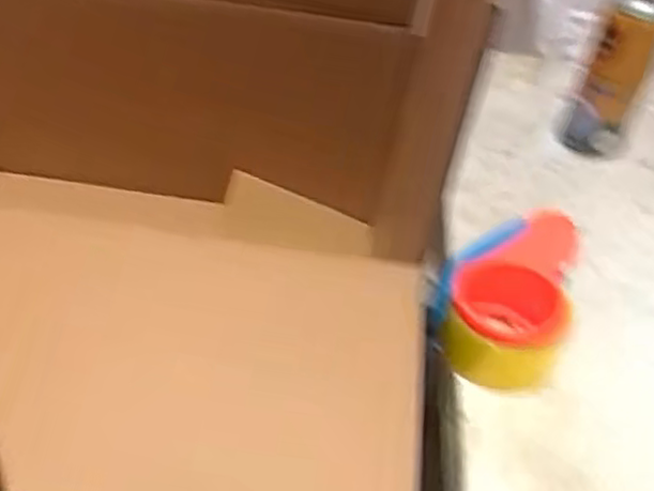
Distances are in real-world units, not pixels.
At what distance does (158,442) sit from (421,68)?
545 millimetres

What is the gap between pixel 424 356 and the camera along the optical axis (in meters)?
0.576

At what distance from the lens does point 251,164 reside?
108.5cm

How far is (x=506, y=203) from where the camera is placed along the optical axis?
73.0 cm

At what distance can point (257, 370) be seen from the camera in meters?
0.614

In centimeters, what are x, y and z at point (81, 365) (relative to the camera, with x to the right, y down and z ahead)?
(-20.4, 10.0, 62.6)

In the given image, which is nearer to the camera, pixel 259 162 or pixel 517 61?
pixel 517 61

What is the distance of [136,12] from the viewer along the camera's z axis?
0.944m

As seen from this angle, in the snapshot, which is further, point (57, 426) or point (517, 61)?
point (517, 61)

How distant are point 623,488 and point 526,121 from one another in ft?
1.447

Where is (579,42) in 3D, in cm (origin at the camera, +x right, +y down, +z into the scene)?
(30.4, -24.6, 93.4)

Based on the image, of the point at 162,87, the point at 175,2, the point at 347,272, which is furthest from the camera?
the point at 162,87

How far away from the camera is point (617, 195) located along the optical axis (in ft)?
2.496

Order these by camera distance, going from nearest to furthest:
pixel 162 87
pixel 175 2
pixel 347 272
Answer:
pixel 347 272 < pixel 175 2 < pixel 162 87

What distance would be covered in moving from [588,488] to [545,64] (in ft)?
1.966

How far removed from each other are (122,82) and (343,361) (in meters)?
0.623

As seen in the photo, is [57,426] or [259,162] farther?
[259,162]

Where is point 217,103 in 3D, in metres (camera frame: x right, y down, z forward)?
(-0.150, -0.196, 1.030)

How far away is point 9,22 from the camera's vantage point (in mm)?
1020

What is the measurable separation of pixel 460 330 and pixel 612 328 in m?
0.139

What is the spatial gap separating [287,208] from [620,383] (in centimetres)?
61.7

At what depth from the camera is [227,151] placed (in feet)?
3.555

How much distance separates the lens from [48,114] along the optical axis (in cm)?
111.1
